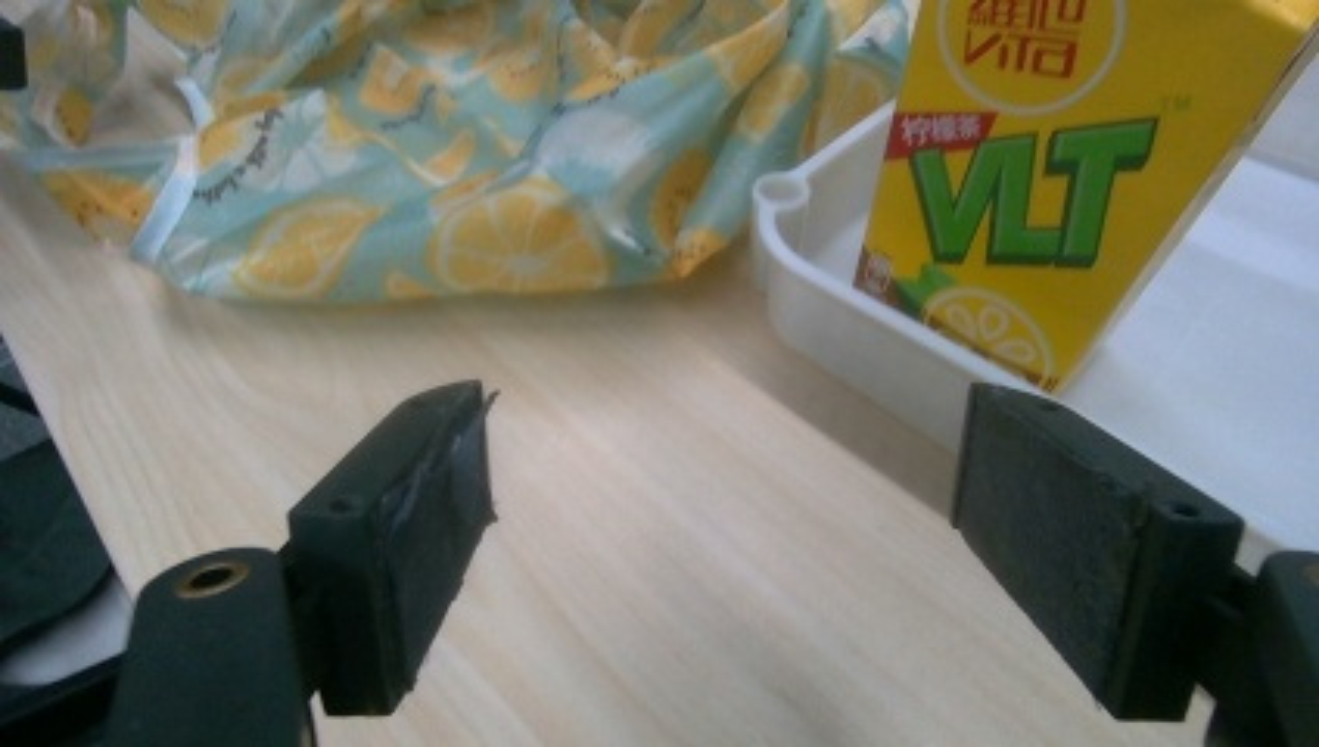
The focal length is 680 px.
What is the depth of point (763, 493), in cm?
17.9
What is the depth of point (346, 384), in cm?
20.8
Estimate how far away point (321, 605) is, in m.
0.065
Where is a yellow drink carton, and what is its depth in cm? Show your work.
Position in the image: (1084, 104)
Opposite edges: (913, 49), (1200, 205)
Size in the image = √((1200 − 913)² + (205 − 49)²) = 327 px
Actual size ≈ 6.5 cm
Distance from the camera = focal length × actual size / size in the image = 680 × 6.5 / 327 = 13.5 cm
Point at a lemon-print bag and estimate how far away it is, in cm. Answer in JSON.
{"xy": [443, 147], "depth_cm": 28.1}
